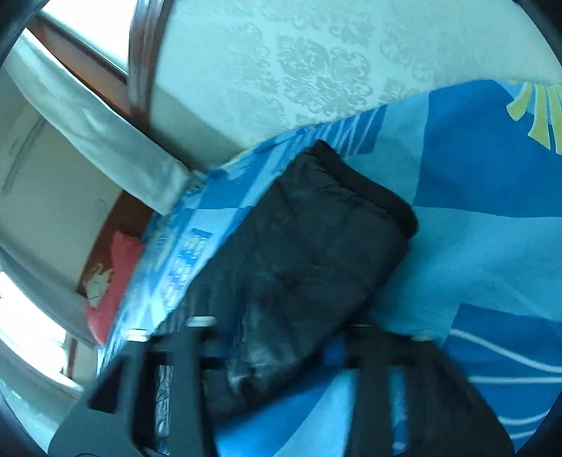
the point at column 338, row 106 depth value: 20.4cm
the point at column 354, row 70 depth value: 15.1cm
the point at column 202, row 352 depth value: 6.7cm
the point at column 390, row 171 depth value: 11.4cm
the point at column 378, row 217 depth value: 8.3cm
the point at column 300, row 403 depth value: 7.9cm
